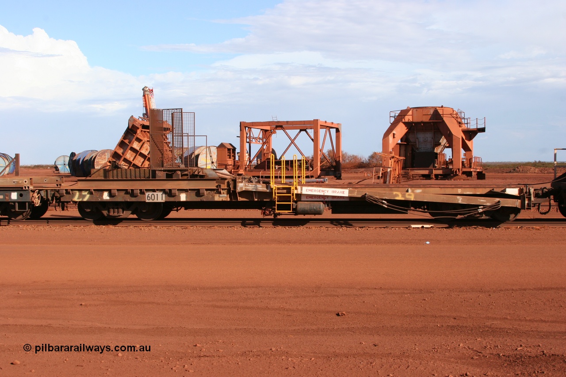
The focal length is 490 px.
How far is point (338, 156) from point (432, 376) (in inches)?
984

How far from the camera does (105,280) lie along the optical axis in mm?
7273

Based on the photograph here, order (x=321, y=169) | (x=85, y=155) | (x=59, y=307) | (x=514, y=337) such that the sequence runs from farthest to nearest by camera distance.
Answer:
1. (x=85, y=155)
2. (x=321, y=169)
3. (x=59, y=307)
4. (x=514, y=337)

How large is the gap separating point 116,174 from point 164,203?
5.30 ft

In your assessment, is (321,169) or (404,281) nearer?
(404,281)

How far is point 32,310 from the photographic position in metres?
5.96

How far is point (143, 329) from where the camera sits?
17.5ft

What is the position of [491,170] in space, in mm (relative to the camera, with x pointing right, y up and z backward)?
(24889, 2112, -58281)

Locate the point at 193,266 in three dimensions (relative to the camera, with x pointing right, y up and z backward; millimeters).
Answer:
(-1500, -1318, -8219)

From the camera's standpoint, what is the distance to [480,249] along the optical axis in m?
9.77

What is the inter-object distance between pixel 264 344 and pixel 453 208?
10197 millimetres

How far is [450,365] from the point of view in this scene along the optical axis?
443 cm

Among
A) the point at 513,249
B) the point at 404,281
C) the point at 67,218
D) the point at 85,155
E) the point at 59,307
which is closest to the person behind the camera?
the point at 59,307

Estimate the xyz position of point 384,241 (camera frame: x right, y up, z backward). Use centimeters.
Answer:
(232, -121, -1109)

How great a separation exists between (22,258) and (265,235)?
537cm

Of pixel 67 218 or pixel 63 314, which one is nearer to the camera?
pixel 63 314

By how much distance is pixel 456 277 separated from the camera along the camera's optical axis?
24.4 feet

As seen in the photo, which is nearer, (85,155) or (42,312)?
(42,312)

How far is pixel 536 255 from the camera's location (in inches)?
353

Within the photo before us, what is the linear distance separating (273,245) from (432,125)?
27.1m

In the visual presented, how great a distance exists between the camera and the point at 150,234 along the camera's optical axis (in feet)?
40.6

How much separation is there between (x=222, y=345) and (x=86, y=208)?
1107 cm

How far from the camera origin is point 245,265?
27.2ft
